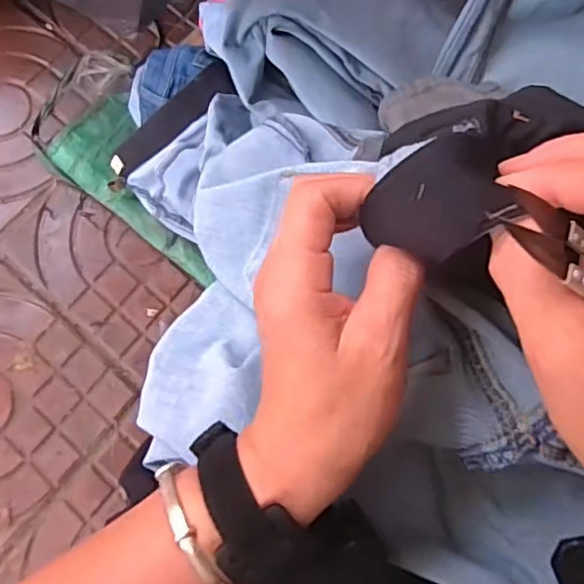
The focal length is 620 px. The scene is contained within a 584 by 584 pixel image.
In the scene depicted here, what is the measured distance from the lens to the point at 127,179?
2.668 ft

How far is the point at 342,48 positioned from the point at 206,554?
0.465 meters

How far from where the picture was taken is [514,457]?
1.003 ft

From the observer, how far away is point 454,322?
12.42 inches

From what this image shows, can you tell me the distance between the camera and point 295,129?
1.475 ft

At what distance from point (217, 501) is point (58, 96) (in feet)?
2.669

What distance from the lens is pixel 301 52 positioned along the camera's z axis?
1.901 ft

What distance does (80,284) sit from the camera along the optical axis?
0.861m

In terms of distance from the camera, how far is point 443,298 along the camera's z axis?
31.7 cm

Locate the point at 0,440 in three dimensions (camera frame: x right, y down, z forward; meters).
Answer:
(-0.388, 0.188, 0.828)

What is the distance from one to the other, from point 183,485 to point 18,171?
0.746m

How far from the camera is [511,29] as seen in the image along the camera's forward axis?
0.611 m

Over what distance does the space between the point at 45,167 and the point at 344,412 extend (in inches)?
30.52

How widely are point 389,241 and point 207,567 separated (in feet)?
0.508

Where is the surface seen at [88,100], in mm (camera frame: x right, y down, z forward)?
(-320, -302, 909)

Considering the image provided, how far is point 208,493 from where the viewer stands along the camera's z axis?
27.8 centimetres

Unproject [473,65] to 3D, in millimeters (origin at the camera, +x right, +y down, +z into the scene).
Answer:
(173, -223, 590)
